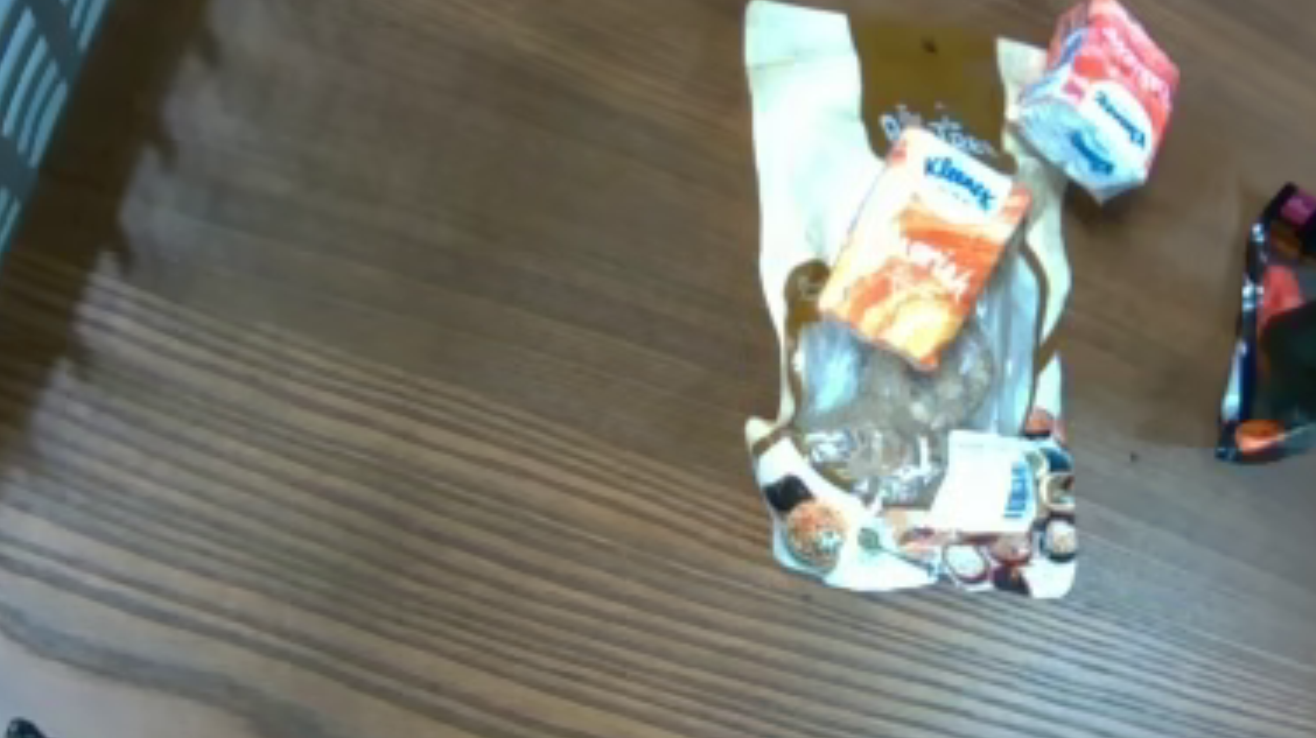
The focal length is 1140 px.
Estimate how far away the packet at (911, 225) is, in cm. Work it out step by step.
Physical span ≈ 22.4 cm
Opposite edges: (911, 26), (911, 585)
Span in pixels = 585 - 26 = 559 px
Depth = focal length · physical span / span in pixels = 1140 · 22.4 / 559 = 45.7 cm
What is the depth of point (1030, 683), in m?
0.484
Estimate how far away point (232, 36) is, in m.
0.378
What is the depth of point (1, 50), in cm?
25.0
